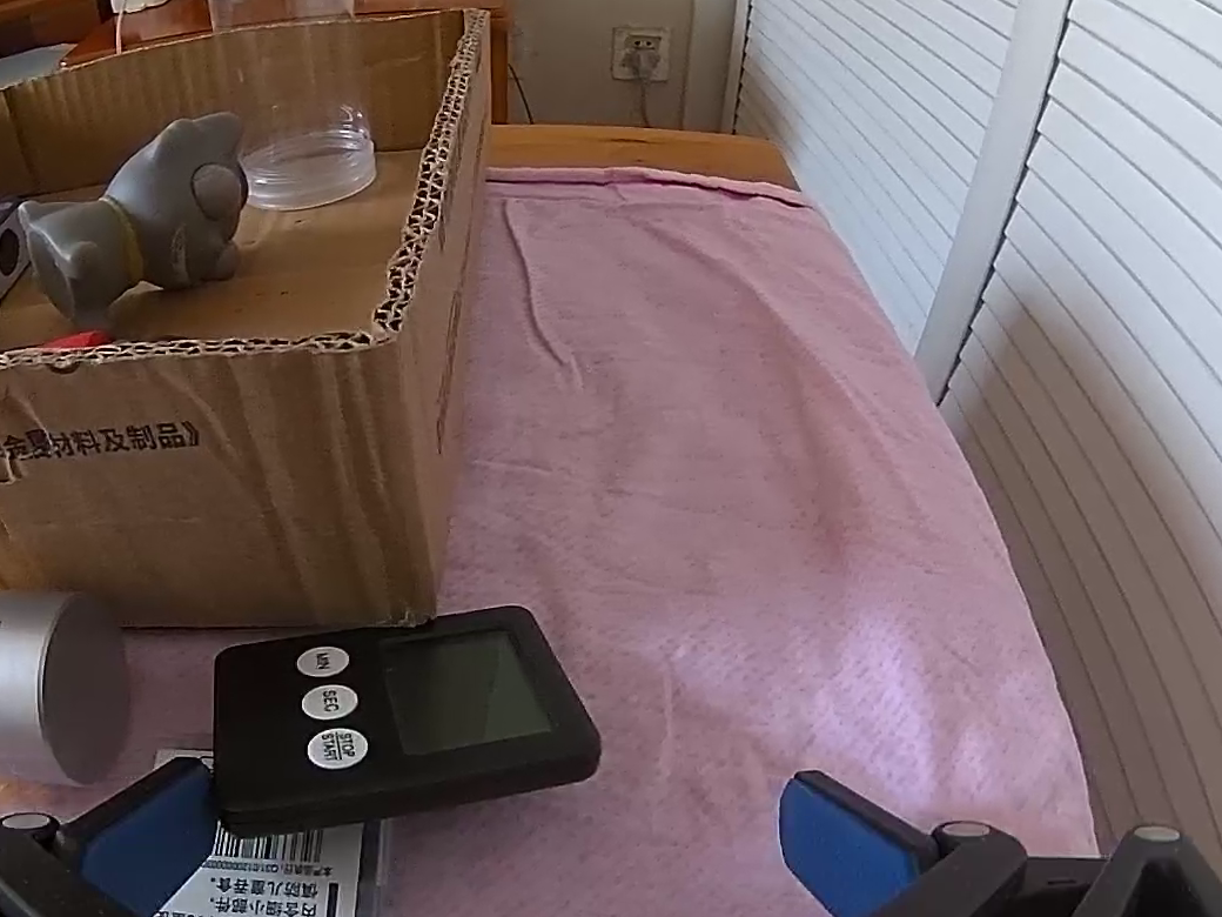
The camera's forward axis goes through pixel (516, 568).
Prompt: Give the black digital timer's coordinates in the camera frame, in inches, with axes x right, y down, z forward.
Response: -0.7, 1.0, 6.1

